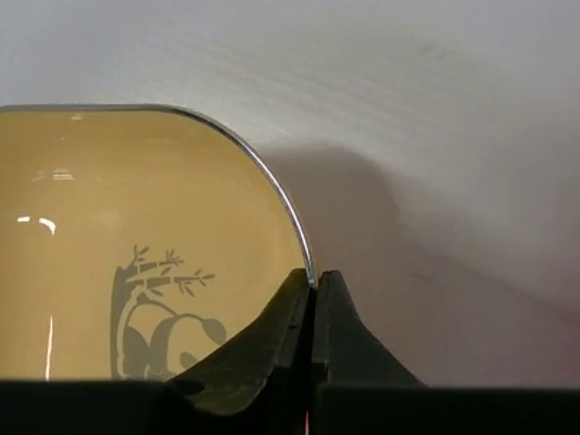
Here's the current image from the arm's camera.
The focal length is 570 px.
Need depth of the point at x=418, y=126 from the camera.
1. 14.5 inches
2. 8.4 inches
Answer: 2
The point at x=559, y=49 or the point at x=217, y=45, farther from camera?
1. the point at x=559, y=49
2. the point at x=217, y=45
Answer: 2
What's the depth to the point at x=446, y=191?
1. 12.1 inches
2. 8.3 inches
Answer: 2
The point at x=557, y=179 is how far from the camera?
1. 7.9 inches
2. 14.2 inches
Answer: 1
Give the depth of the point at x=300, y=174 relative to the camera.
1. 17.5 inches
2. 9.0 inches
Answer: 2
